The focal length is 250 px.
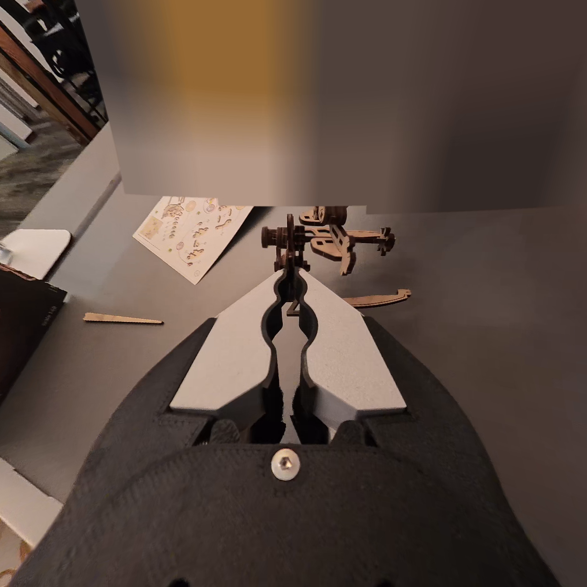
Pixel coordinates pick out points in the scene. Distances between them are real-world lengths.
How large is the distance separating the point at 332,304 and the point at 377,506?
6.7 cm

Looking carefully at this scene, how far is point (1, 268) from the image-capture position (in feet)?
0.777

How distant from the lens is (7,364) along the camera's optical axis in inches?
9.67

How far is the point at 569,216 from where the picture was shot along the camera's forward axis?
0.180m

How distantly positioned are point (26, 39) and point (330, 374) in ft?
14.539

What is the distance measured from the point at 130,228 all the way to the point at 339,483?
1.225ft

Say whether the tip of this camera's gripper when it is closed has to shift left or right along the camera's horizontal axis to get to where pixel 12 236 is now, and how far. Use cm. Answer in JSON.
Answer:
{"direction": "left", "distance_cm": 44.7}

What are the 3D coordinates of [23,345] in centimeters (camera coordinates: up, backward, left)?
(-5.4, -25.6, 28.1)

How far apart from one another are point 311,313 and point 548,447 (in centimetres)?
14.9

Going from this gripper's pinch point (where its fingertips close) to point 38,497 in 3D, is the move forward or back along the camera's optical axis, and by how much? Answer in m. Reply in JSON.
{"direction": "forward", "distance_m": 0.030}

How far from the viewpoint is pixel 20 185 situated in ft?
7.876

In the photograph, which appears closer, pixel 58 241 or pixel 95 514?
pixel 95 514

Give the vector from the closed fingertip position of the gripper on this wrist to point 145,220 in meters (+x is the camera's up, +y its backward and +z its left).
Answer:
(0.080, -0.163, 0.189)

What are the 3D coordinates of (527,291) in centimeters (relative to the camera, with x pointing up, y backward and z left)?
(0.1, -16.5, -15.6)

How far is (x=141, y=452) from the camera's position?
0.184 ft

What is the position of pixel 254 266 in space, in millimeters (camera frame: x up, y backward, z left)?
(27, -239, 38)

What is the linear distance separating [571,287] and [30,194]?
3415mm

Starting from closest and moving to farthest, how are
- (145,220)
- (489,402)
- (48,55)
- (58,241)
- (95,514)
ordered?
(95,514)
(489,402)
(145,220)
(58,241)
(48,55)

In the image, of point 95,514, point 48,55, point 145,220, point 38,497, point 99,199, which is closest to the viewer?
point 95,514

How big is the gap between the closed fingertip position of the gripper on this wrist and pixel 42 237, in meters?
0.435

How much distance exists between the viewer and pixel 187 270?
0.258 m

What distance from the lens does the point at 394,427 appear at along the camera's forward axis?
0.060m

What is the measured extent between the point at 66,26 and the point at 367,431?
7.064 feet

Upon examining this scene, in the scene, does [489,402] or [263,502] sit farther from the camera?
[489,402]

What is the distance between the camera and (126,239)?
0.314 meters

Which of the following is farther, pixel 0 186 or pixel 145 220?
pixel 0 186

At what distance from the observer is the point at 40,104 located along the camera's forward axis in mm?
2030
